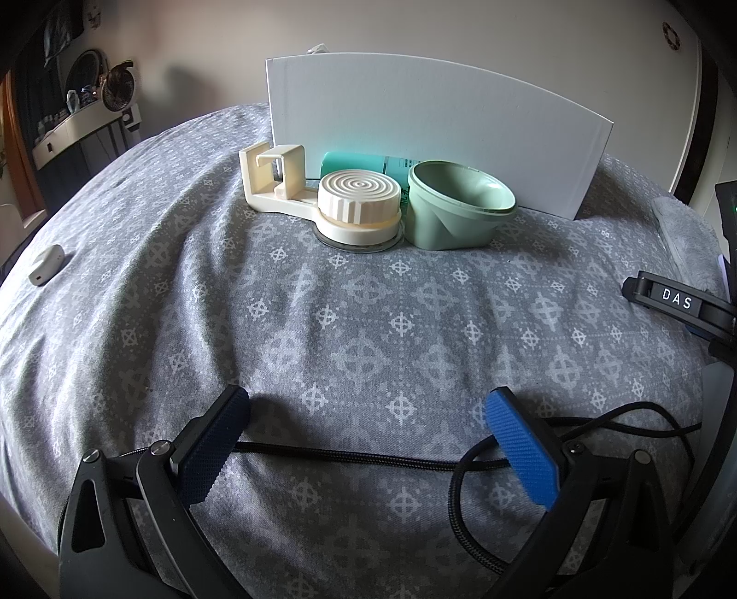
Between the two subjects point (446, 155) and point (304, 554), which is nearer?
point (304, 554)

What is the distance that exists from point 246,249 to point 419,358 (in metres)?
0.125

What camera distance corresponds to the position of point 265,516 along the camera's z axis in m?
0.086

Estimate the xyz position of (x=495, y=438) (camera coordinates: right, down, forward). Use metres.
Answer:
(0.058, 0.052, 0.104)

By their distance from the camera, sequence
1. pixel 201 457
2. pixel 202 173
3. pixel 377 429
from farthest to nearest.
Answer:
1. pixel 202 173
2. pixel 377 429
3. pixel 201 457

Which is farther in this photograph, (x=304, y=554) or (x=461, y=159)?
(x=461, y=159)

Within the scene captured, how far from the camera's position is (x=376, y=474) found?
0.100 meters

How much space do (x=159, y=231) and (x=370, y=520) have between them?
0.225 metres

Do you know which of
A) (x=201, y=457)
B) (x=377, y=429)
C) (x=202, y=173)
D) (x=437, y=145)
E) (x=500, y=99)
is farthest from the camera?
(x=202, y=173)

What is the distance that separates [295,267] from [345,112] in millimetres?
129

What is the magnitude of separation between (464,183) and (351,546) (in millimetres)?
217

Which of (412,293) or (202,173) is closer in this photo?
(412,293)

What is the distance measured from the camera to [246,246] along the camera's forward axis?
173mm

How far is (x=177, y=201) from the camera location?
19.7 centimetres

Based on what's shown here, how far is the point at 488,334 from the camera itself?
0.455 feet

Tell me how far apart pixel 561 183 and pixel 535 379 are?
7.11 inches

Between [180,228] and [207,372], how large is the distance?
0.127 metres

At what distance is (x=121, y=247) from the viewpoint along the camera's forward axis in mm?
177

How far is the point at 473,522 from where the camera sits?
85mm

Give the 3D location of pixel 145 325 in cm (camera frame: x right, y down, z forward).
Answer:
(-12.3, 0.5, 13.3)

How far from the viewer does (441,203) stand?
14.5 cm

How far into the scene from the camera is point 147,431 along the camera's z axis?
0.101 meters

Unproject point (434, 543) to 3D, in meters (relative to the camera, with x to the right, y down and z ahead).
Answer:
(0.029, 0.086, 0.081)
